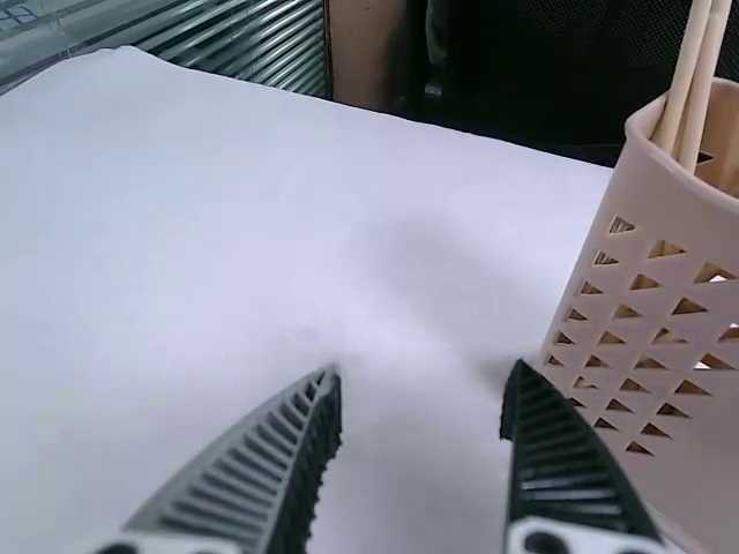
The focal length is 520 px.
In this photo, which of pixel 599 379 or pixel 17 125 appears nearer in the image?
pixel 599 379

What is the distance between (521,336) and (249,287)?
167 millimetres

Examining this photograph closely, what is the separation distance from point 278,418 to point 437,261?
0.824ft

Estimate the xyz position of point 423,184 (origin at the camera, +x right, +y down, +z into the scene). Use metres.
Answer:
(0.041, -0.074, 0.407)

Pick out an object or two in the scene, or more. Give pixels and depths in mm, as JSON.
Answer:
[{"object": "slatted panel", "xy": [232, 47], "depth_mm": 777}]

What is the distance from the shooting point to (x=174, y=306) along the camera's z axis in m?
0.316

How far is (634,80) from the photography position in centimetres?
60.8

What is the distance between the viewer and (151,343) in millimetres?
296

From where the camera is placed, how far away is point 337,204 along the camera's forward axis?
38.9 centimetres

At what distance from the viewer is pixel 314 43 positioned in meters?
0.959

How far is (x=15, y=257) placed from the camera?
1.134 ft

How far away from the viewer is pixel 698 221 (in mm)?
157

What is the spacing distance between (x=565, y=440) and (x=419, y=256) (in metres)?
0.254

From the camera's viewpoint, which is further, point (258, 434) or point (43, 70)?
point (43, 70)

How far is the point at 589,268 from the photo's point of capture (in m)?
0.201

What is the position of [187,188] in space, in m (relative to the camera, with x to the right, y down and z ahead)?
(-0.141, -0.069, 0.401)

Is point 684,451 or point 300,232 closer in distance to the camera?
point 684,451

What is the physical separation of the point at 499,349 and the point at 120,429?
202 mm
